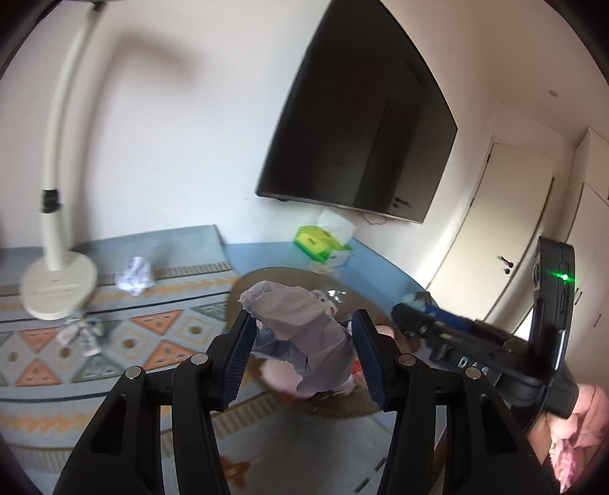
Q1. How far apart are pixel (311, 325) and pixel (358, 351) in real space, point to point? Give it in meters.
A1. 0.025 m.

Q2. Of the crumpled paper ball seen at (301, 335) and the patterned mat seen at (126, 343), which sits deeper in the scene?
A2. The patterned mat.

Q3. Distance to pixel (258, 107) exceeds distance to pixel (119, 288) by how much? Give it in meters.
A3. 0.111 m.

Q4. For this image, determine the depth of pixel (358, 351). Give it in meters.
A4. 0.096 m.

Q5. depth from camera for pixel (311, 325)
Give it in meters.
A5. 0.107 m.

Q6. Compare the depth of pixel (218, 199) and pixel (292, 109); which is closer to the camera?
A6. Pixel (292, 109).

Q7. Straight-line distance, pixel (218, 199) to the crumpled paper ball seen at (301, 335)? Give it in meters.
A7. 0.428 m.

Q8. Compute the norm of the vector from pixel (258, 107) to the patterned mat seen at (126, 343). Give it in meters.
A8. 0.465 m.

